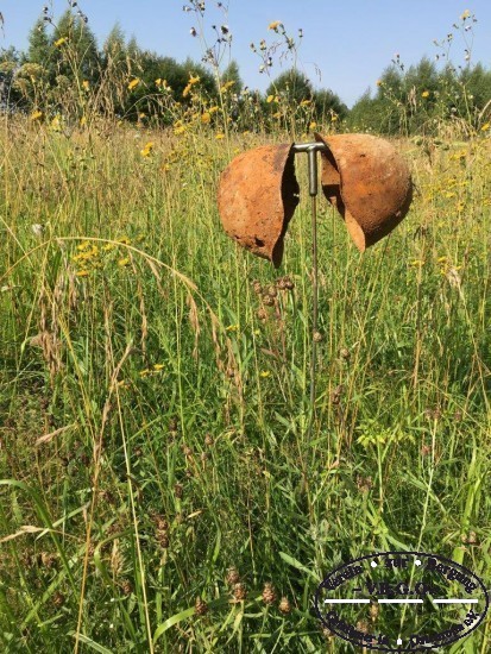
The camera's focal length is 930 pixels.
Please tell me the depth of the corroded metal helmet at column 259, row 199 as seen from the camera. Approximately 6.4 feet.
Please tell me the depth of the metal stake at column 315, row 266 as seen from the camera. Approximately 7.0 feet.
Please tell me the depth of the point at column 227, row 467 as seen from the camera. Approximately 8.0 feet.
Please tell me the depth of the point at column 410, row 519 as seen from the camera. Approximately 7.6 feet.
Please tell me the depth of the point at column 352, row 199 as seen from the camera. Approximately 6.4 feet.
